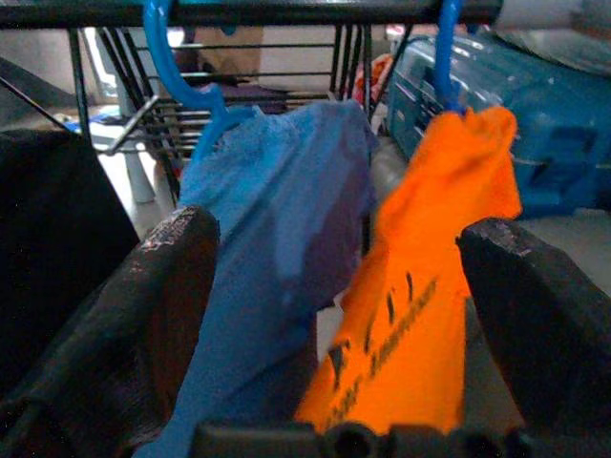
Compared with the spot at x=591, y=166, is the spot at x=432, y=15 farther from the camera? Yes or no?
no

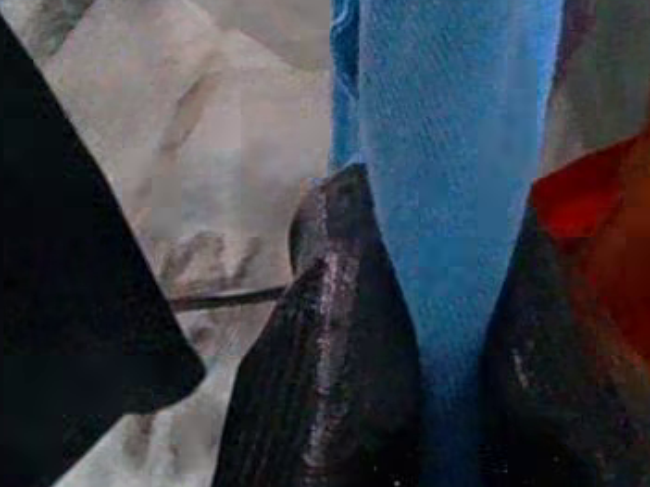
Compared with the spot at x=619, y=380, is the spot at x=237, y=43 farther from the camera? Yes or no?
yes

